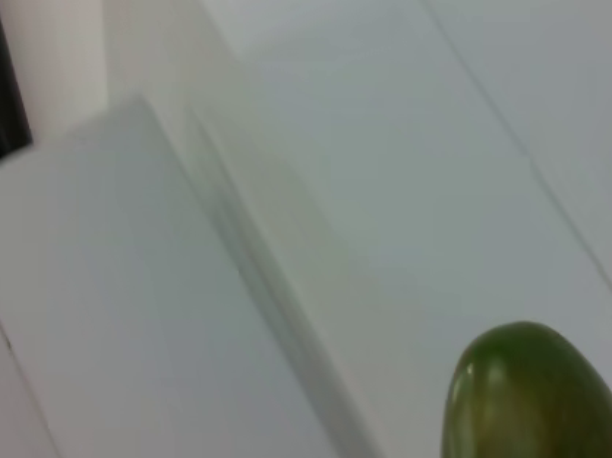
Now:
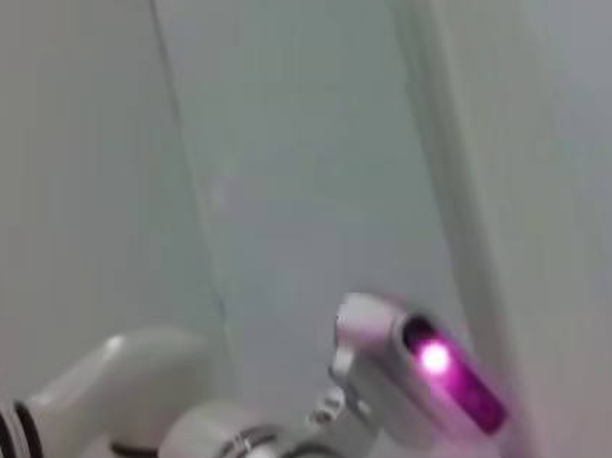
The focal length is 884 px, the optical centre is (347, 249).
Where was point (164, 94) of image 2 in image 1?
[0, 348]
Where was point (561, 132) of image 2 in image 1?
[382, 297]
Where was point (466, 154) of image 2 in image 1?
[312, 331]
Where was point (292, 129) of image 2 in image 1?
[139, 349]
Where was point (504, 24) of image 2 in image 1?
[307, 210]
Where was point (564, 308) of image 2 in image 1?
out of view
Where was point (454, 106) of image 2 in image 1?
[289, 289]
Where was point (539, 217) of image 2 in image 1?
[390, 378]
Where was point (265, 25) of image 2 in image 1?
[90, 256]
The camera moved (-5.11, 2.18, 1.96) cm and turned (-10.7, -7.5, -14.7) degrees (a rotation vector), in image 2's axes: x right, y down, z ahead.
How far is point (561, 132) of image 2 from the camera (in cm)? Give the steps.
Same point in image 1: (382, 297)
Lens distortion: small
Corrected for the turn = (382, 297) rotated by (10.7, 7.5, 14.7) degrees = (507, 155)
Shift in x = 507 − 561 = -54 px
Pixels from centre = 507 − 347 = 160 px
Depth = (focal length × move right − pixels from centre × move ahead) ÷ shift = (884 × (-5.11) − 160 × 1.96) ÷ (-54) = (-4517.24 − 313.6) ÷ (-54) = -4830.84 ÷ (-54) = 89.5 cm
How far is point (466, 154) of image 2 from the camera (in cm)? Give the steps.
Same point in image 1: (312, 331)
Lens distortion: small
Corrected for the turn = (312, 331) rotated by (10.7, 7.5, 14.7) degrees = (428, 170)
Shift in x = 428 − 466 = -38 px
Pixels from centre = 428 − 347 = 81 px
Depth = (focal length × move right − pixels from centre × move ahead) ÷ shift = (884 × (-5.11) − 81 × 1.96) ÷ (-38) = (-4517.24 − 158.76) ÷ (-38) = -4676 ÷ (-38) = 123.1 cm
